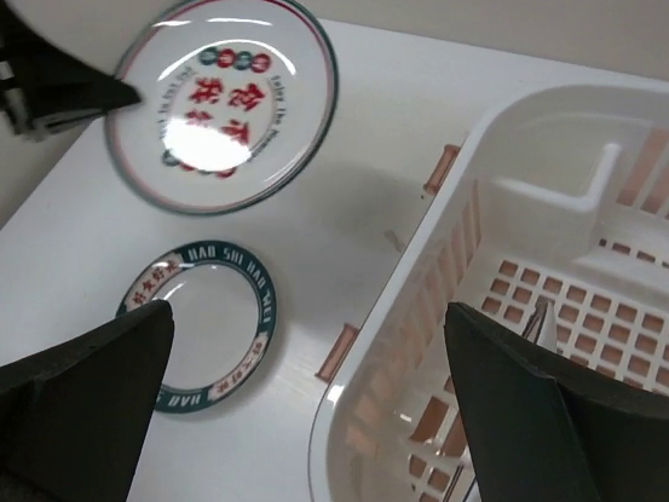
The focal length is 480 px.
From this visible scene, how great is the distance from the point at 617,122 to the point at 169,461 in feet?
1.698

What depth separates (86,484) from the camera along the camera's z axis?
0.094 meters

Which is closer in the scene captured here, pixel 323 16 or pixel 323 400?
pixel 323 400

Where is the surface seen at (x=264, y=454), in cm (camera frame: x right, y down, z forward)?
(-6.8, 19.7, 45.8)

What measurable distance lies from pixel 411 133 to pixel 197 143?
30.3 centimetres

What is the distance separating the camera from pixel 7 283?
2.084ft

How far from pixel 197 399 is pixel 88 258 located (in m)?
0.273

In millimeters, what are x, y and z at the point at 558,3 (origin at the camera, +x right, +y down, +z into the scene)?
(254, -282, 538)

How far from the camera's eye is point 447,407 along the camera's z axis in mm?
398

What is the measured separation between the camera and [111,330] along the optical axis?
11.0cm

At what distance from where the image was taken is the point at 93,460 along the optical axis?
0.321ft

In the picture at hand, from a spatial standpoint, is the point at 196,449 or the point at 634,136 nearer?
the point at 634,136

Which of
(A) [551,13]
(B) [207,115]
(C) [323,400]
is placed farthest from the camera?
(A) [551,13]

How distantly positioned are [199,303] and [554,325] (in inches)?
14.78

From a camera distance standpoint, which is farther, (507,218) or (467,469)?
(507,218)

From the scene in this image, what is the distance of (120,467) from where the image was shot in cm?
11.1

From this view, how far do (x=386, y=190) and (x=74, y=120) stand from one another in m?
0.332

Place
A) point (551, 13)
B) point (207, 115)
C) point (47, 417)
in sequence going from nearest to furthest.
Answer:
point (47, 417) → point (207, 115) → point (551, 13)

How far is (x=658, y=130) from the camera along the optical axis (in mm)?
379

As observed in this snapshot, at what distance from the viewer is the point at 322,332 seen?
1.650ft

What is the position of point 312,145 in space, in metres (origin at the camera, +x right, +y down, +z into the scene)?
(-0.016, -0.076, 0.344)

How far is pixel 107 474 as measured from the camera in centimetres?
10.4

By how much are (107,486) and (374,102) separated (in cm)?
59.7
